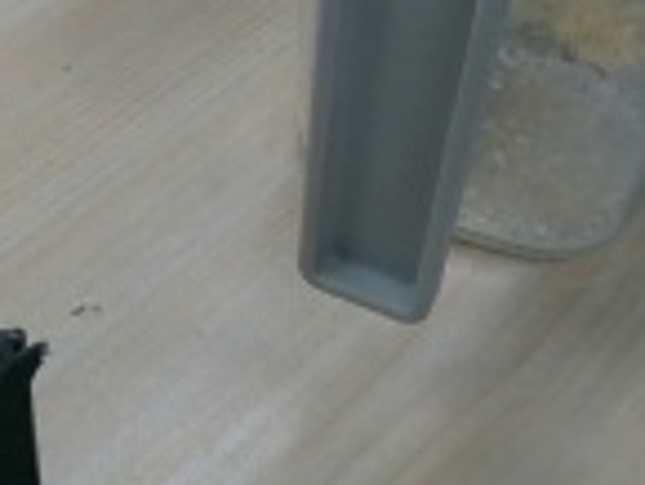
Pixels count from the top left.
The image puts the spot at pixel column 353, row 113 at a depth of 13.3 cm.
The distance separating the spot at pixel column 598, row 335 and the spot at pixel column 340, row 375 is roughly 4.9 cm.
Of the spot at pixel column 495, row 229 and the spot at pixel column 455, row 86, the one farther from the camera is the spot at pixel column 495, row 229.
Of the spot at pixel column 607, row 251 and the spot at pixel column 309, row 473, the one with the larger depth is the spot at pixel column 607, row 251.
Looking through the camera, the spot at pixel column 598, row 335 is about 18.0 cm away.
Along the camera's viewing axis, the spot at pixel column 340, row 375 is 17.2 cm out.
